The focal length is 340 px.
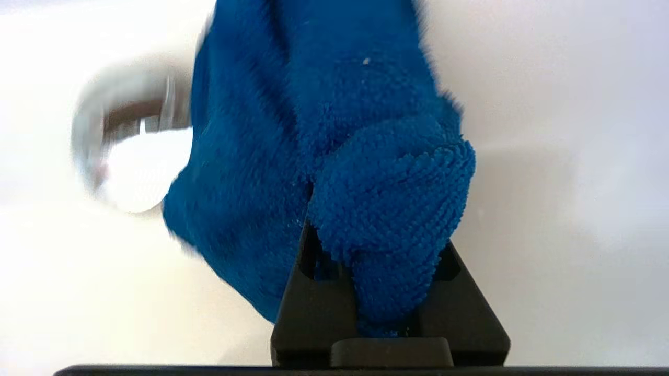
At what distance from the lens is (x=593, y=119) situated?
0.519ft

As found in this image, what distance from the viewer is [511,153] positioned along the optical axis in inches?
6.75

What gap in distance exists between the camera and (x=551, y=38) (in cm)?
16.4

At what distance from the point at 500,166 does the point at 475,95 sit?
39mm

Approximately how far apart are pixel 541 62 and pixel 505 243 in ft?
0.300

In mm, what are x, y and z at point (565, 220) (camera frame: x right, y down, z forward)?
(112, 14, 164)

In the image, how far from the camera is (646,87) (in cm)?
14.7

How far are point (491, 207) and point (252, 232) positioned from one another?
120mm

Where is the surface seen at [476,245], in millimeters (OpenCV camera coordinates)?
(74, 28, 178)

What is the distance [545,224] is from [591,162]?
36 millimetres

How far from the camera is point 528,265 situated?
170 mm

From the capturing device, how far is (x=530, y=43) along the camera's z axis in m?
0.167

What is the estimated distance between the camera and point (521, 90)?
17.0 cm

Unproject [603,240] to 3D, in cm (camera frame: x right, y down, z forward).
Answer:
(12.8, 2.3, 16.0)

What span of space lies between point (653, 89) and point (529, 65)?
0.165 ft

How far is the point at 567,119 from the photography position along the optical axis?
0.534 feet

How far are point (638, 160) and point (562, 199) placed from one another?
0.034 metres

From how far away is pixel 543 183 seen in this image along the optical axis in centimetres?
16.7
